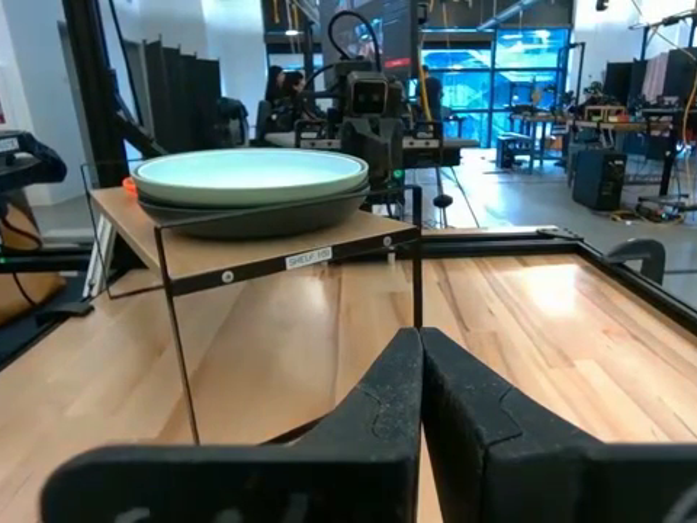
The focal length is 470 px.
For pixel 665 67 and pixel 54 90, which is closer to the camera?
pixel 665 67

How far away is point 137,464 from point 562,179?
6.52 m

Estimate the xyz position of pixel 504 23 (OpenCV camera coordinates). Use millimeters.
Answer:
(1793, -2721, 5274)

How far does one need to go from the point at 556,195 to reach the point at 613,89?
1.32 meters

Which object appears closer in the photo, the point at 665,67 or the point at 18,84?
the point at 665,67

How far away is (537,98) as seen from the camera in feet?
17.77

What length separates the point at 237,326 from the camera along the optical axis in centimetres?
55.8

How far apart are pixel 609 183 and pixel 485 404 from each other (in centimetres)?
510.6

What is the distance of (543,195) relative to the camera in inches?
202.82

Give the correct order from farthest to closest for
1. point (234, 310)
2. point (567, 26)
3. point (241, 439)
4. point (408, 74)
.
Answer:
1. point (567, 26)
2. point (408, 74)
3. point (234, 310)
4. point (241, 439)

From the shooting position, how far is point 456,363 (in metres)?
0.08

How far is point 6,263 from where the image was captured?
2.565 feet

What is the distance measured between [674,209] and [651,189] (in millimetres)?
702

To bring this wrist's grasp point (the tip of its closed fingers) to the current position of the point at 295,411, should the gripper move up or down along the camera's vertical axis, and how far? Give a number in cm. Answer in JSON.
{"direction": "down", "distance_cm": 10.7}

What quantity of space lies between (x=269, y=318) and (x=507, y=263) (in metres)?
0.39

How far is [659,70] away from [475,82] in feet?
6.31

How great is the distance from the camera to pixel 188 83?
527.7cm

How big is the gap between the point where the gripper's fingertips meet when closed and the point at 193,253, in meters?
0.26

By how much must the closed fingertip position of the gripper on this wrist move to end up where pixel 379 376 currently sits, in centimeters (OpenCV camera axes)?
(-1.2, 0.0, -3.0)

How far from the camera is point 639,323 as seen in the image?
519 millimetres

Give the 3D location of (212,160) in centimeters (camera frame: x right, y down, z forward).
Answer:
(-12.9, -9.7, 46.1)

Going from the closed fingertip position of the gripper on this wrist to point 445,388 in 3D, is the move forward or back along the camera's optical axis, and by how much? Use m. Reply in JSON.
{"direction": "back", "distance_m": 0.030}

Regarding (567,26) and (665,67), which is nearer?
(665,67)

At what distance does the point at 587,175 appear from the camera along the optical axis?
15.219ft

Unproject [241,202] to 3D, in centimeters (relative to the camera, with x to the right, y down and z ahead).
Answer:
(-7.3, -4.1, 33.1)

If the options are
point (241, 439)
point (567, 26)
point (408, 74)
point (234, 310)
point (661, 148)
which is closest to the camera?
point (241, 439)

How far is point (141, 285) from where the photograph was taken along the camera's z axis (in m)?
0.70
